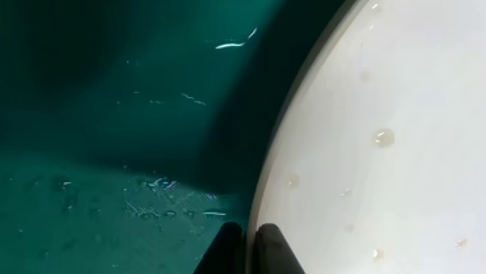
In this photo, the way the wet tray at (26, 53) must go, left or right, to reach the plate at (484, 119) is right.
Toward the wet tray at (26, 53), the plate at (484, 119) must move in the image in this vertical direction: up.
